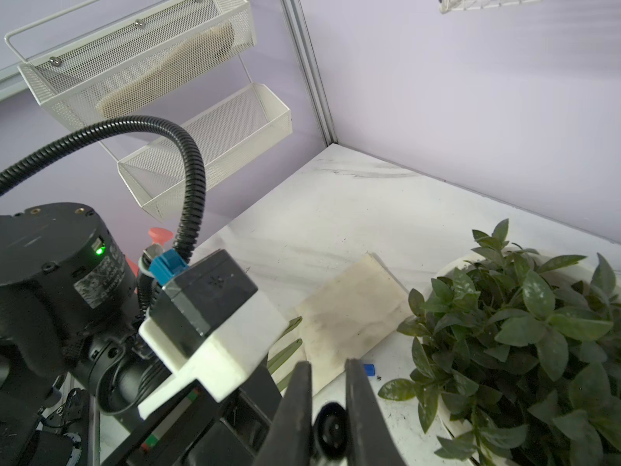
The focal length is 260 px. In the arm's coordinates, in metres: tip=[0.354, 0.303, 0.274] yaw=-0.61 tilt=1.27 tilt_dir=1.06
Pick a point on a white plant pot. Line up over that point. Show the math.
White plant pot: at (576, 272)
Where the gripper would land: (399, 459)
Offset right in the image ≈ 0.154 m
Offset up in the image ≈ 0.073 m
Image right, in the arm's axes = (cos(yaw), sin(yaw)) = (cos(-0.61), sin(-0.61)) = (0.820, -0.573)
Image up, in the arm's axes = (-sin(yaw), cos(yaw)) = (0.573, 0.820)
Move = offset right × image right + offset up × image up = 0.154 × (0.820, -0.573) + 0.073 × (0.573, 0.820) = (0.168, -0.028) m
Target = tip + move = (0.354, 0.303) + (0.168, -0.028) = (0.522, 0.275) m
Distance to move = √(0.168² + (-0.028)²) = 0.170 m
Lined up before the move (within 0.02 m)? 0.170 ≥ 0.02, so no
